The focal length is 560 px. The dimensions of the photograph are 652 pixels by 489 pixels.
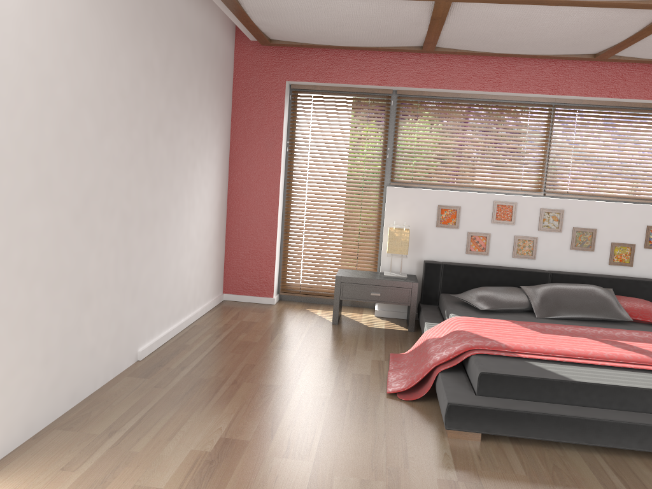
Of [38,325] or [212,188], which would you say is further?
[212,188]

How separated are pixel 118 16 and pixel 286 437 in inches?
92.2

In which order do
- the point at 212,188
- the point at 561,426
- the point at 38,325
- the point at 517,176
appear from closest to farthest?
the point at 38,325 → the point at 561,426 → the point at 212,188 → the point at 517,176

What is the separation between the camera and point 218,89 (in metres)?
4.84

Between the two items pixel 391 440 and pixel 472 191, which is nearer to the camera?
pixel 391 440

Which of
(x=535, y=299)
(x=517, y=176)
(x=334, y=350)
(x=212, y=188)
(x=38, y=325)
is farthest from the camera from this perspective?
(x=517, y=176)

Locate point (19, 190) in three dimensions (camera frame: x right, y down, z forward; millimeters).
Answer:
(-1253, -222, 2307)

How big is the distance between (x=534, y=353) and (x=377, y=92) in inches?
118

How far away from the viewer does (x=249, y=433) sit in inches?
107

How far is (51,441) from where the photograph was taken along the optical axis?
250cm

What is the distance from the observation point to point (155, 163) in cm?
364

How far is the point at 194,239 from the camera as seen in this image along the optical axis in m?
4.52

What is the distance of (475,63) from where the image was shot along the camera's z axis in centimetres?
501

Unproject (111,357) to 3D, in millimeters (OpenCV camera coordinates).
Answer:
(-1232, 650, 3247)

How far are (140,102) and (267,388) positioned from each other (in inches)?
72.8

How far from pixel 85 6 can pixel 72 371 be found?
5.84 ft

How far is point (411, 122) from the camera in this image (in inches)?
208

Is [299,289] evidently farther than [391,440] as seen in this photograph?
Yes

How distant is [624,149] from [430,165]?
1.74 metres

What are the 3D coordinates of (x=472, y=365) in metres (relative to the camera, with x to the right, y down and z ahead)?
(0.80, 0.66, 3.08)

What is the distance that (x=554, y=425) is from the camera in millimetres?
2718

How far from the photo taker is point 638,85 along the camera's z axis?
16.0 ft

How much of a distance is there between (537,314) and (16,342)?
3.45 meters
